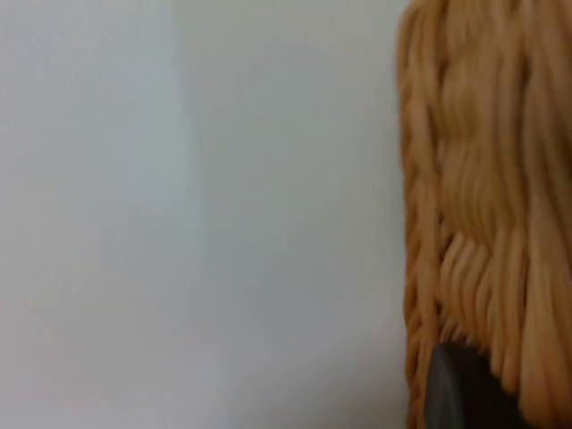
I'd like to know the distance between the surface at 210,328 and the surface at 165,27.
7.3 cm or so.
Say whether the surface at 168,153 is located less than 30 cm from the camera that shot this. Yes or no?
yes
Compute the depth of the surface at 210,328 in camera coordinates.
Its depth is about 13.9 cm.
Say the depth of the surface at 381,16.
About 14.0 cm.
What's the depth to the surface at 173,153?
Around 12.8 cm.
